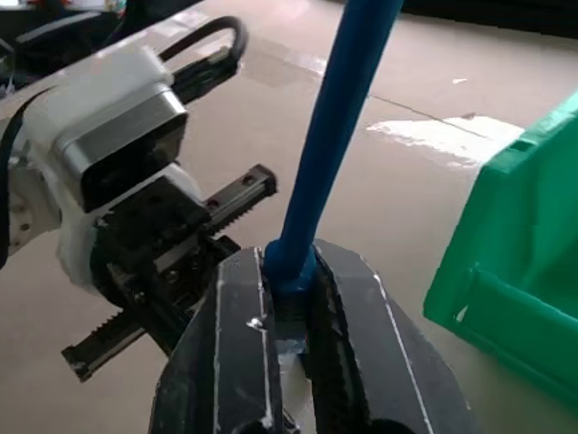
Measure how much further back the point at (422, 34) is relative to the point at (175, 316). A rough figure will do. Roughly 32 cm.
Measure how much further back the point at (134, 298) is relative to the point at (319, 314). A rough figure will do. Roughly 10 cm.
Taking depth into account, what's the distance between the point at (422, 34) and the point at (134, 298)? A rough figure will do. Roughly 41 cm.
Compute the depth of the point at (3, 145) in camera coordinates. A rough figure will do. Roughly 22 cm.
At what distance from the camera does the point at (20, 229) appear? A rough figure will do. Roughly 25 cm.
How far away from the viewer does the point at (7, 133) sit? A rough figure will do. Roughly 22 cm.
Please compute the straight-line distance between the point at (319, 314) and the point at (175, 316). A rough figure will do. Roughly 11 cm.
